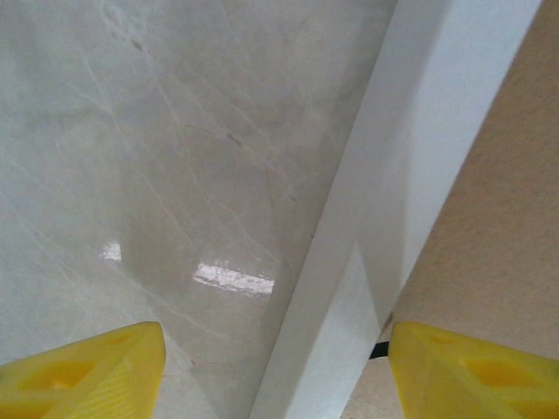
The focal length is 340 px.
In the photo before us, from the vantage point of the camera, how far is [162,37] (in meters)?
0.08

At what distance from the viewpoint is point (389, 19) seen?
0.282ft

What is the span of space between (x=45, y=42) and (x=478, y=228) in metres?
0.13

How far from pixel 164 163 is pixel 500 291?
124 mm

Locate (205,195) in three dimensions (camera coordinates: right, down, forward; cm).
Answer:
(-2.0, -0.4, 9.8)

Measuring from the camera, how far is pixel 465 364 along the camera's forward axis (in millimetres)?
69

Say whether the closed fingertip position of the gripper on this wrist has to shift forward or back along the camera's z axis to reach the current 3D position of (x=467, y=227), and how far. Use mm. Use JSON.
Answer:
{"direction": "forward", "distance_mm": 19}

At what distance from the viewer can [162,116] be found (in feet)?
0.29

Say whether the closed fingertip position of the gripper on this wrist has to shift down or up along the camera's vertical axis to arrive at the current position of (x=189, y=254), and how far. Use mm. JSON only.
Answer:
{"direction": "up", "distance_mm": 22}

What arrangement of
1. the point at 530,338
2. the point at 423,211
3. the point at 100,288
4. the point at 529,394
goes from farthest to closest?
the point at 530,338
the point at 100,288
the point at 423,211
the point at 529,394

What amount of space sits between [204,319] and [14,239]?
6.0 cm

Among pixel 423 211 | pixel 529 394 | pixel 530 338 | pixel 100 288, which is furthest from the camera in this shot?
pixel 530 338

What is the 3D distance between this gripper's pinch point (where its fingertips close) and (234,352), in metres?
0.04

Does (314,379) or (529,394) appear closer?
(529,394)

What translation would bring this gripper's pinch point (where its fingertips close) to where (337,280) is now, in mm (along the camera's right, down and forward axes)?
(15, -18, -8)

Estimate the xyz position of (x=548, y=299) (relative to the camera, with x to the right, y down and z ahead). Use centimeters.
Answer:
(10.3, 3.4, 12.8)

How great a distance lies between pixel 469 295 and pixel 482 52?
0.09 meters

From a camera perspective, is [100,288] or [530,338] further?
[530,338]

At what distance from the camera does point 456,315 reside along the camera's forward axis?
0.13m

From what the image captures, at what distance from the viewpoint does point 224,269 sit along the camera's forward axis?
0.353 feet

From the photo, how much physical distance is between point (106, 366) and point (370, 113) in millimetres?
82

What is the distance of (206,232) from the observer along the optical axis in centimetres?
10.2

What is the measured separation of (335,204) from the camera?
0.313ft

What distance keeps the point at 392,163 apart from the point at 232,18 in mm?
51

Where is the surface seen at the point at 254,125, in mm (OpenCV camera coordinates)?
(-5, -23, 92)

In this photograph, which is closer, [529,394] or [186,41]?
[529,394]

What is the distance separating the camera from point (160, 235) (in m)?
0.10
